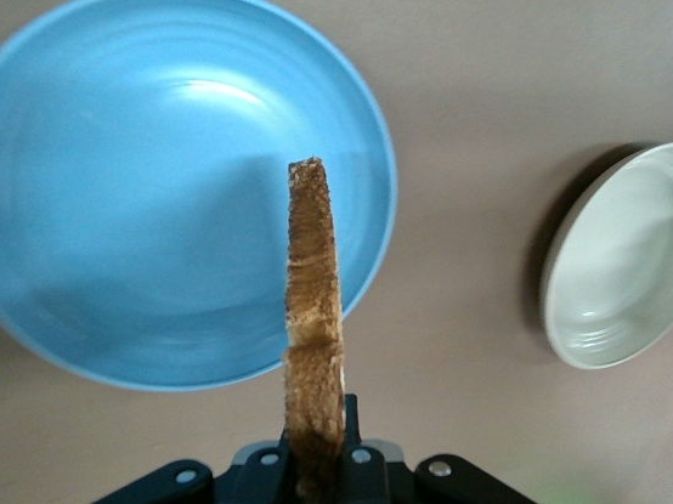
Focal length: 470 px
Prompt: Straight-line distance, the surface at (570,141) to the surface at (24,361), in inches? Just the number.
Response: 14.3

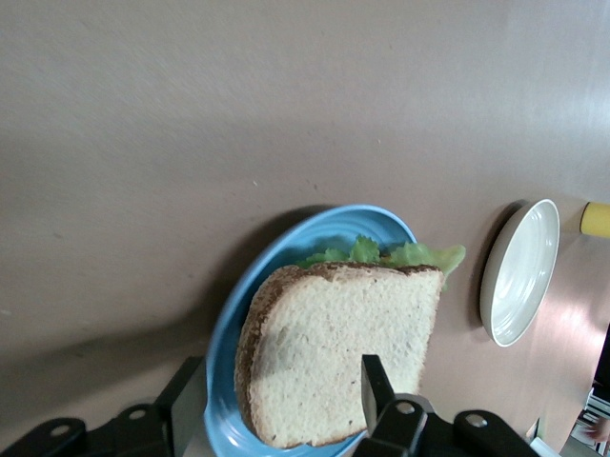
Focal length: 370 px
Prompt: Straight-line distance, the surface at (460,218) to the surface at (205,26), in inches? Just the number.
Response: 11.9

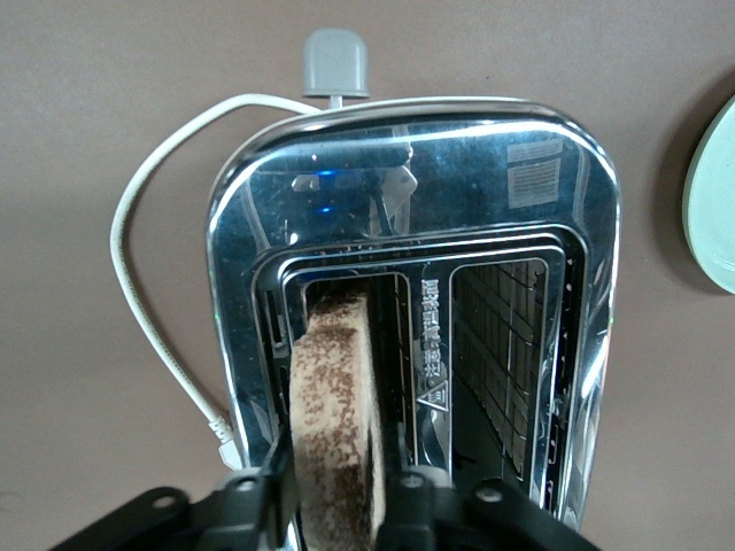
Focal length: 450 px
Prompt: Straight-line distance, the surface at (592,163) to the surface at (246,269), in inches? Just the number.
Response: 4.7

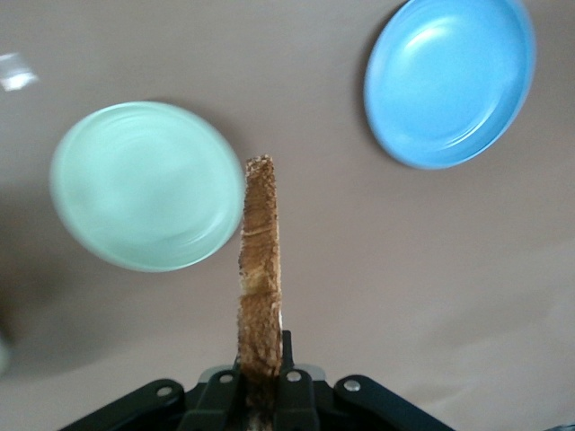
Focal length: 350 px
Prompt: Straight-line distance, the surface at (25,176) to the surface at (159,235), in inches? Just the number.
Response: 6.2

